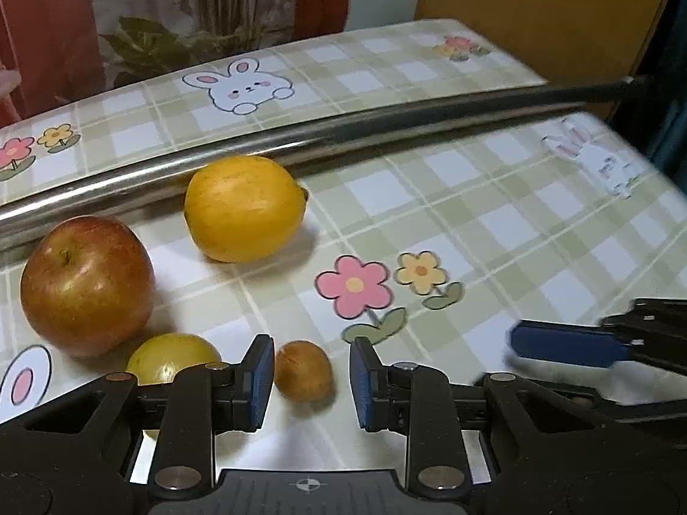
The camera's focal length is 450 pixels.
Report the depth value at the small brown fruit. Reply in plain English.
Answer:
I'd say 7.3 inches.
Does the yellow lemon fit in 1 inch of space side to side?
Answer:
No.
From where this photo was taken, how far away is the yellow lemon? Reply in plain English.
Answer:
Roughly 8.3 inches.
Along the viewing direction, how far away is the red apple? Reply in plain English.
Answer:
Around 6.6 inches.
